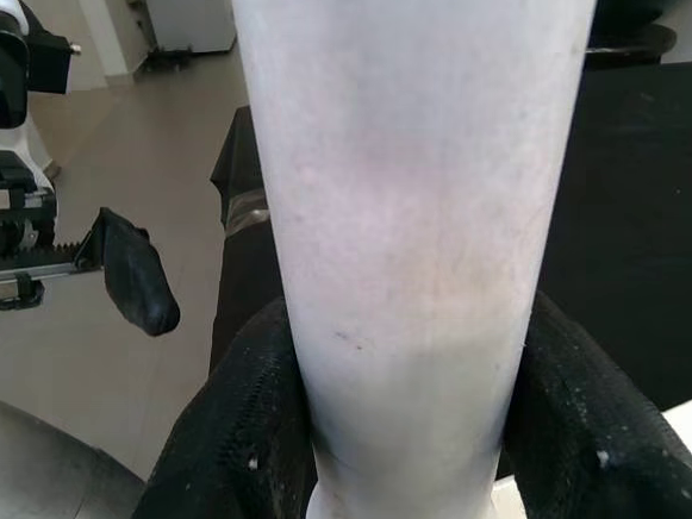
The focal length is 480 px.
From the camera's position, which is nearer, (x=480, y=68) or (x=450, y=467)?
(x=480, y=68)

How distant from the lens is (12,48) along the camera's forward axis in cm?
18.9

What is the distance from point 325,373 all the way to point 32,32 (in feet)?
0.671

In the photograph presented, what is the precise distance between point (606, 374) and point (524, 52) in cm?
4.3

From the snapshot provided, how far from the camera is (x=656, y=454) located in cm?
5.5

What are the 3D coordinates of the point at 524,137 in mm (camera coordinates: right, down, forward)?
(19, -13, 52)

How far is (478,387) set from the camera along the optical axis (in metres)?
0.063

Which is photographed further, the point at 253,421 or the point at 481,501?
the point at 481,501

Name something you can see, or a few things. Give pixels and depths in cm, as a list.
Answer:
- leg [405, 214]: 5.2 cm

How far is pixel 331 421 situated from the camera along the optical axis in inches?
2.79

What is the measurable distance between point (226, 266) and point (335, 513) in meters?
0.258

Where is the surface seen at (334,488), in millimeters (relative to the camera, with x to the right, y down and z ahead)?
(-2, 39, 82)

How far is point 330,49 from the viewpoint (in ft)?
0.160

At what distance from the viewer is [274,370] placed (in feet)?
0.221

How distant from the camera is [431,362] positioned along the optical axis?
2.31 inches

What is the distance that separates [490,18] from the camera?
0.153ft

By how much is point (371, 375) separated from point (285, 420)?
0.046 feet

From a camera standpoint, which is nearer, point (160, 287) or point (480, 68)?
point (480, 68)
